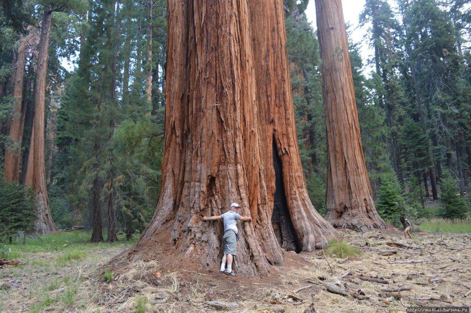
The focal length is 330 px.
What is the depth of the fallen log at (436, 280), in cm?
513.3
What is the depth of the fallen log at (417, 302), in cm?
405.9
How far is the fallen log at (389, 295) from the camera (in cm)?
440.6
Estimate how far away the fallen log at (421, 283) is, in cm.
500.0
